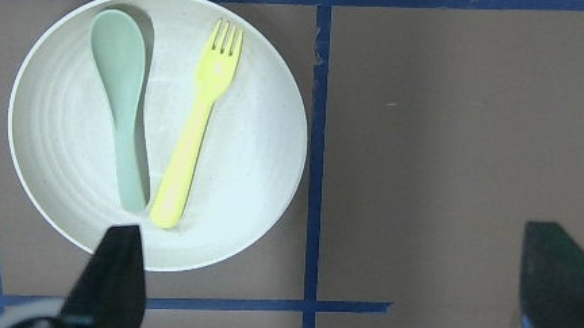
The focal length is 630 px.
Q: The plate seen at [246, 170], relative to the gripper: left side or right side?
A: The plate seen at [246, 170]? left.
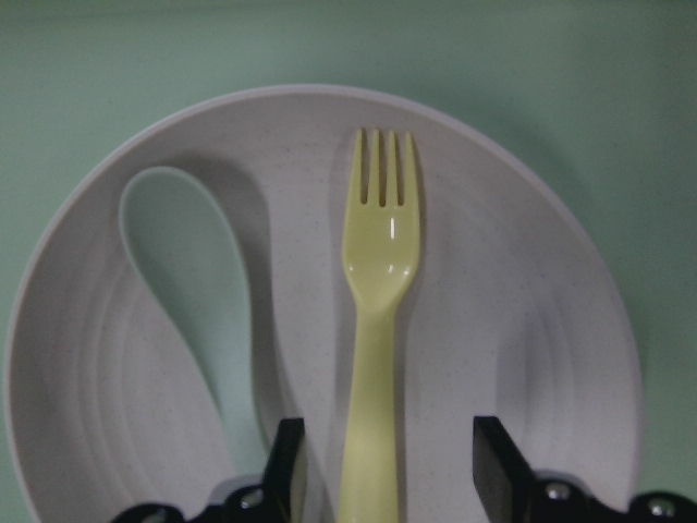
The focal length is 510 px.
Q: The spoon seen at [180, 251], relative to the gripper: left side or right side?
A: The spoon seen at [180, 251]? left.
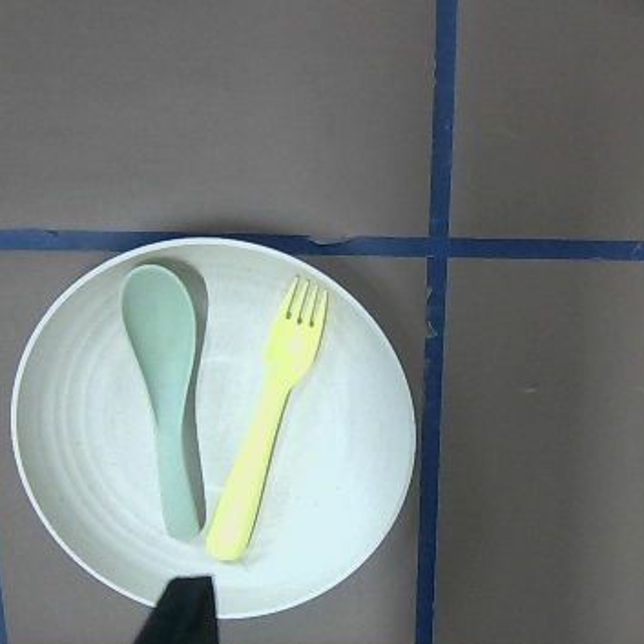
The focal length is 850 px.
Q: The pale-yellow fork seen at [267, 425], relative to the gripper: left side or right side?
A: The pale-yellow fork seen at [267, 425]? left.
